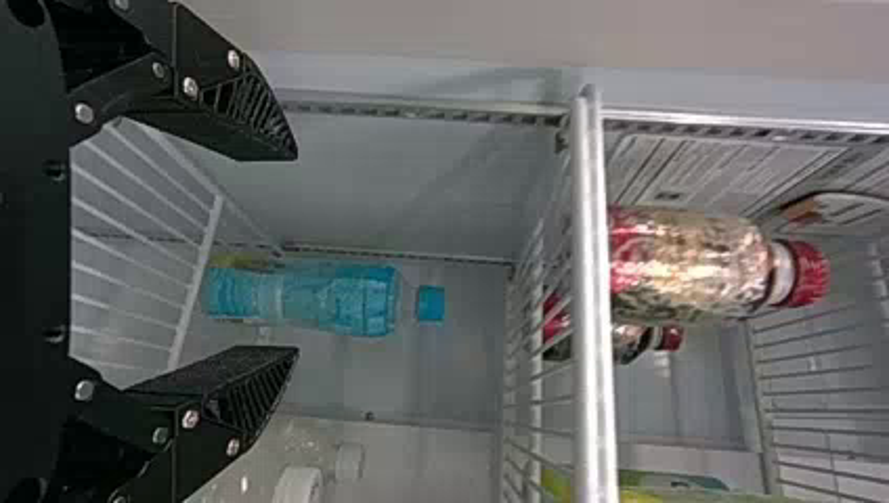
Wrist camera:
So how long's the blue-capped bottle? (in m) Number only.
0.199

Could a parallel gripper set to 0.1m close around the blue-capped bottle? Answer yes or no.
yes

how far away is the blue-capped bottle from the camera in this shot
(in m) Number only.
0.372

